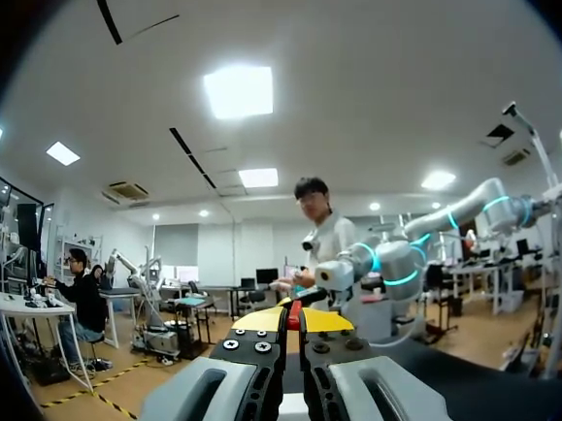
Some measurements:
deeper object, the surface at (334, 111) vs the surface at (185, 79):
The surface at (334, 111).
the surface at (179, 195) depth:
3.76 metres.
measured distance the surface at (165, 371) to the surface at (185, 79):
2.84 metres.
